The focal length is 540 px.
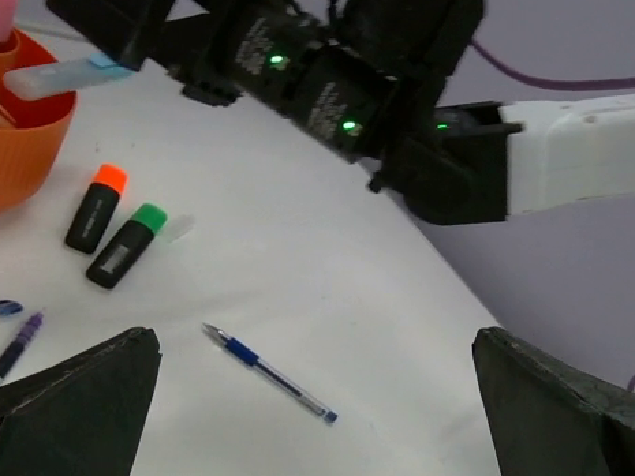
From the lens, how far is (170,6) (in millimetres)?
307

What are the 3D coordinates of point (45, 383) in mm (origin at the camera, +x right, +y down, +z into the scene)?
(-51, 28, 100)

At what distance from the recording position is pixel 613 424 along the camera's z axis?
2.95 inches

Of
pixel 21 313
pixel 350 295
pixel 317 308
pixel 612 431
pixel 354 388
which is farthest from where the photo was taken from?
pixel 350 295

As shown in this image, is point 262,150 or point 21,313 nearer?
point 21,313

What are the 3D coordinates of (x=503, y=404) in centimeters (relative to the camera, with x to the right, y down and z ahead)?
(4.4, 4.0, 12.3)

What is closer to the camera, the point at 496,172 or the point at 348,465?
the point at 496,172

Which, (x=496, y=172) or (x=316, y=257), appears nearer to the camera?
(x=496, y=172)

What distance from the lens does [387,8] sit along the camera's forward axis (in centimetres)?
28.6

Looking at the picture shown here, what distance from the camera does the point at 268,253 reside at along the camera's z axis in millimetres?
568

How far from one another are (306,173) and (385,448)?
0.409 meters

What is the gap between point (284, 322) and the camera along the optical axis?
0.503 m

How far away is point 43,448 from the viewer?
0.092 m

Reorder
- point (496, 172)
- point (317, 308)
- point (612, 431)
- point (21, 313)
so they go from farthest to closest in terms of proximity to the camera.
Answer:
point (317, 308), point (21, 313), point (496, 172), point (612, 431)

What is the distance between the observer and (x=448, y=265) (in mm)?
810

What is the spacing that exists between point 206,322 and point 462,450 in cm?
28.5

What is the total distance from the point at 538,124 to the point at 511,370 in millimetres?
222

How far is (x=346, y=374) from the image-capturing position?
19.72 inches

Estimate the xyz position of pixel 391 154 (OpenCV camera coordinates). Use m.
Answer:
(0.043, -0.048, 0.313)

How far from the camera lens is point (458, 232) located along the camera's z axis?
2.826ft

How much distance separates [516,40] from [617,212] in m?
0.283

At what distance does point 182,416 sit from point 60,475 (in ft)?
0.950

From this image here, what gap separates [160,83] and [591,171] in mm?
549
